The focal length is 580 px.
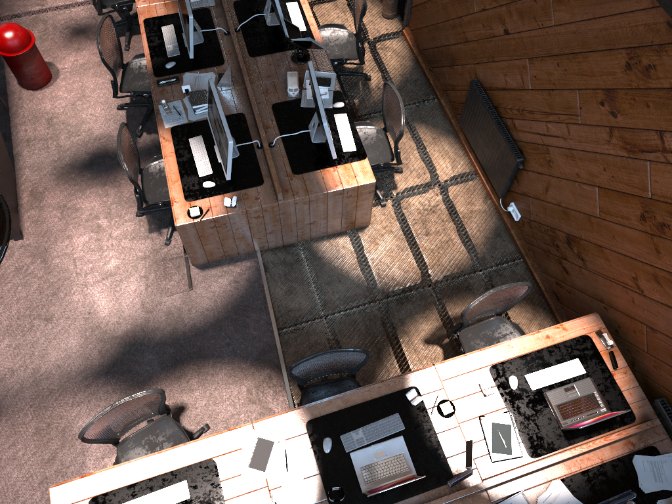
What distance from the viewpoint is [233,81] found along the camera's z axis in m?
5.57

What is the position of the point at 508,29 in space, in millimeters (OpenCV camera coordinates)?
(1439, -1854, 4844)

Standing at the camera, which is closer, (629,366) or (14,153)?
(629,366)

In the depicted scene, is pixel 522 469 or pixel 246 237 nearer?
pixel 522 469

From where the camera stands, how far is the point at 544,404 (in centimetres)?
414

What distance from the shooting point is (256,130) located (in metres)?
5.29

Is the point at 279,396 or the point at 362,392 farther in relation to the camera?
the point at 279,396

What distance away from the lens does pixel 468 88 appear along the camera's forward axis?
5.84 metres

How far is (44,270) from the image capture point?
5385mm

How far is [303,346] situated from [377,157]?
189cm

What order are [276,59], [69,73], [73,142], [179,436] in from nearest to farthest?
[179,436] → [276,59] → [73,142] → [69,73]

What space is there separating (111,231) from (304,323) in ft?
6.85

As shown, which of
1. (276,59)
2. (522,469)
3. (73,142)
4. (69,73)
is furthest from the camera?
(69,73)

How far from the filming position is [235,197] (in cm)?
487

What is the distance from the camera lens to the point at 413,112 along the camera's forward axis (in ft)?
21.0

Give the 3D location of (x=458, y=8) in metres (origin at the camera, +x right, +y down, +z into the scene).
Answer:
(1.18, -2.34, 5.60)

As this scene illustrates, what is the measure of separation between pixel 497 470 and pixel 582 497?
56cm

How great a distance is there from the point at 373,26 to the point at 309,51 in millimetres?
1729

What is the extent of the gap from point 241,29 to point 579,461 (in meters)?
4.91

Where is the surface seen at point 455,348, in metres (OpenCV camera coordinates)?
(1.05, 0.85, 5.11)

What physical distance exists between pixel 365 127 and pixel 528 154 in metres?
1.55

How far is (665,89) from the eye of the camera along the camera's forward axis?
342 centimetres

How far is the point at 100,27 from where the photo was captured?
17.8 ft
